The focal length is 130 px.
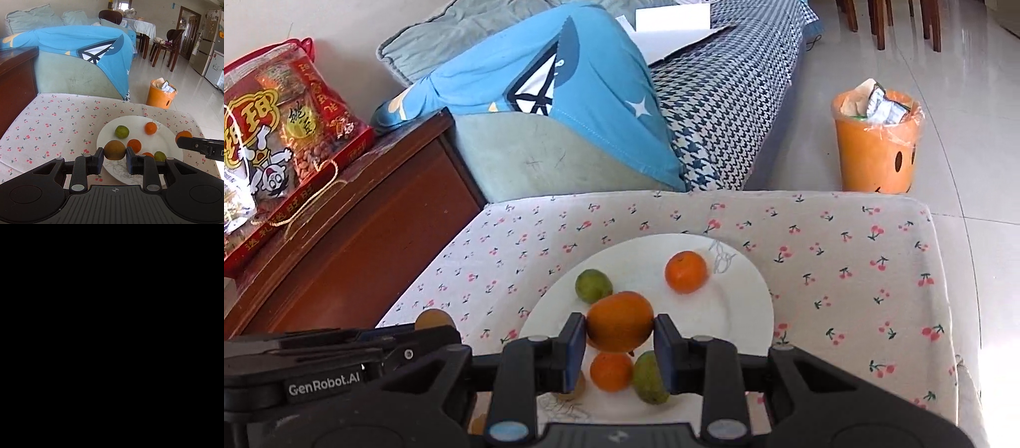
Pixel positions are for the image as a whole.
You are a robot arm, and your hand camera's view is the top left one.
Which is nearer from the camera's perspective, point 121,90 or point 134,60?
point 121,90

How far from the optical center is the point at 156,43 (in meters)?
1.880

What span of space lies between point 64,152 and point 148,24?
2.485 m

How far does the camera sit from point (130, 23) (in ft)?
6.290

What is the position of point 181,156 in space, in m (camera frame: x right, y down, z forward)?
(0.163, 0.105, 0.258)

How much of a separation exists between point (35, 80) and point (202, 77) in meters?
3.114

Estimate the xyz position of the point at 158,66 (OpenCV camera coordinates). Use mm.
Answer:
(831, -829, 2118)

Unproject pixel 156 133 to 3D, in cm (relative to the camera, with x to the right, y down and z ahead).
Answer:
(11.9, 5.6, 32.6)

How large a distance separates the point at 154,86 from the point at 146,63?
1.532 m

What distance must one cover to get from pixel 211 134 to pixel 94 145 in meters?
1.106

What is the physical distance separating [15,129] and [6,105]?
0.238 ft

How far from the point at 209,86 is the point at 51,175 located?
9.342ft

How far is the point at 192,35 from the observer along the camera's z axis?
3.368 meters

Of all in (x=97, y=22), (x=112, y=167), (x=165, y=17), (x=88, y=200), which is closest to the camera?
(x=88, y=200)

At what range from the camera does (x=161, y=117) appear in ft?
1.296

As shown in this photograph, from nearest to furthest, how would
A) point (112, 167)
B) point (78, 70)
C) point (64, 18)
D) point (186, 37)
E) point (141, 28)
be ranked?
point (112, 167) < point (78, 70) < point (64, 18) < point (141, 28) < point (186, 37)

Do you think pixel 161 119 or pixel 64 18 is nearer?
pixel 161 119

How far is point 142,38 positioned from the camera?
92.72 inches

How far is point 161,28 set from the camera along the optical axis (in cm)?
351.5

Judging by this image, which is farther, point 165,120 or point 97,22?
point 97,22

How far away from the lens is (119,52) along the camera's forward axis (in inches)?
13.09

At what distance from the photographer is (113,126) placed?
1.066 feet

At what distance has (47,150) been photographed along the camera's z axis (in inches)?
9.85
